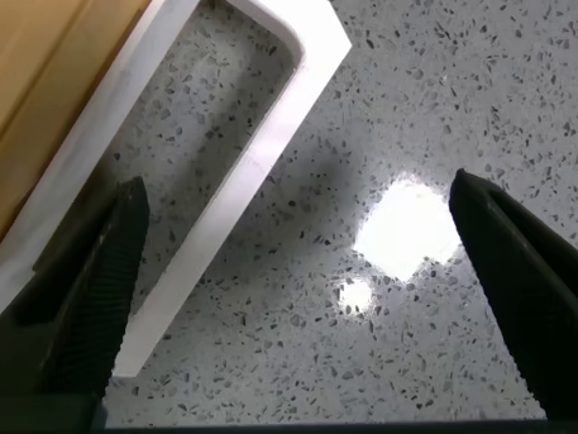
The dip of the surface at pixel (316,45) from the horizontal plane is 6°.
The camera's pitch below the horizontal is 80°.
